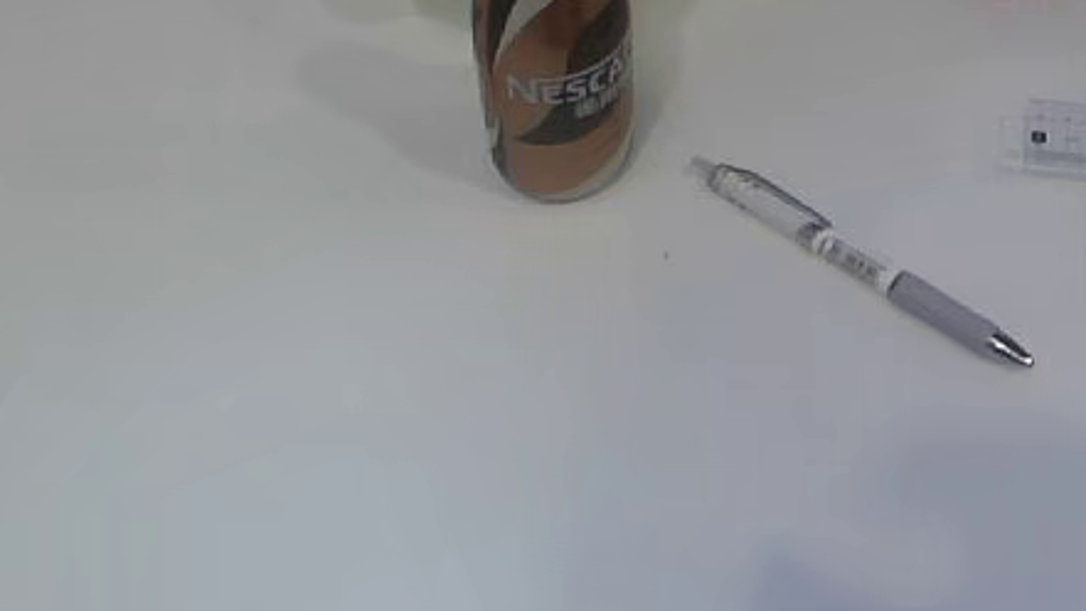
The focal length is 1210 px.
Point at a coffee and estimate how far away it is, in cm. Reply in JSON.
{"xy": [552, 43], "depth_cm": 41.3}
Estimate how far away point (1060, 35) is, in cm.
49.6
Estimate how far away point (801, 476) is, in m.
0.414
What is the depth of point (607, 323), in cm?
45.3
